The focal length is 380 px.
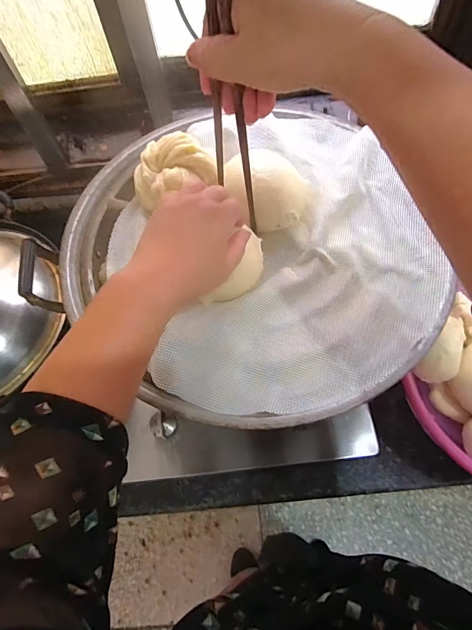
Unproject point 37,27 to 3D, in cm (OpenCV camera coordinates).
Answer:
(-30.7, -44.5, 58.4)

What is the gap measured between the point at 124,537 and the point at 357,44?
54.30 inches

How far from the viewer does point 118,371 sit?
0.241 m

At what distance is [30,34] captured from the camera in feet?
1.933

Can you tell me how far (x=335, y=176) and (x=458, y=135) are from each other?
263 millimetres

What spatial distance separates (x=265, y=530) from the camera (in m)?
1.175

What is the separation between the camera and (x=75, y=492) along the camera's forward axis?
214mm

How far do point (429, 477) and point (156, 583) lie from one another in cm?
97.3

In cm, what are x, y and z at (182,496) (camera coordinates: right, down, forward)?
(-7.5, 25.5, 52.8)

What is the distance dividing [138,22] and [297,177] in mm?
317

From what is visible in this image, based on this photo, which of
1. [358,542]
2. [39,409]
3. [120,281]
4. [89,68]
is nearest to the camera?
[39,409]

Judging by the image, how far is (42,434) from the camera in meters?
0.211

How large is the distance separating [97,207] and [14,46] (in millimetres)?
384

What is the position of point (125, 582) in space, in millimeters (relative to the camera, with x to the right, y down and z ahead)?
(-331, 801, 1130)

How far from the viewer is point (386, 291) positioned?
0.374 meters

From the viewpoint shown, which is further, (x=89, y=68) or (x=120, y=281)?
(x=89, y=68)

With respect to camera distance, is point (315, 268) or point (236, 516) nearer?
point (315, 268)

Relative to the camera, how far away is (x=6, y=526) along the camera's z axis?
0.191 m

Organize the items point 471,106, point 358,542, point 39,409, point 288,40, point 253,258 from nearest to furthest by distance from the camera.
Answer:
point 471,106 < point 288,40 < point 39,409 < point 253,258 < point 358,542

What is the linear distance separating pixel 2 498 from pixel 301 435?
0.957m

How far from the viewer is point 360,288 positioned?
386mm

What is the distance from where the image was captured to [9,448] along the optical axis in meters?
0.208

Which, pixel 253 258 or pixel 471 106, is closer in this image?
pixel 471 106
